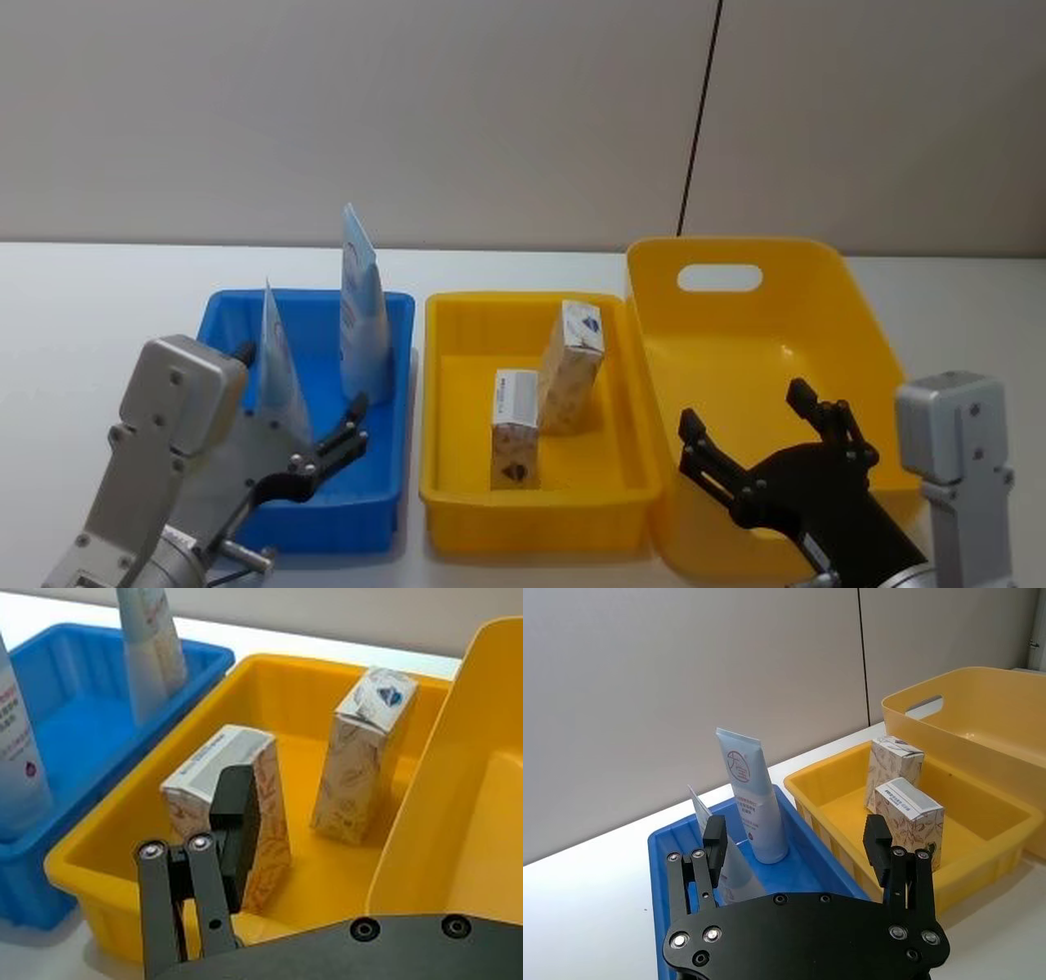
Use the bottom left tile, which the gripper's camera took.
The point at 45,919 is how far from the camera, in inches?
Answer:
It's roughly 16.4 inches from the lens.
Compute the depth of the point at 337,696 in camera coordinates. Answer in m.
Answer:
The point at 337,696 sits about 0.504 metres away.
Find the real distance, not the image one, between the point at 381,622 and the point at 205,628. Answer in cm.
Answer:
Just about 20.2 centimetres.
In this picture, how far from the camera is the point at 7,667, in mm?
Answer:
416 millimetres from the camera.
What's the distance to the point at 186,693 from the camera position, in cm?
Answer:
Somewhere near 48.7 centimetres.
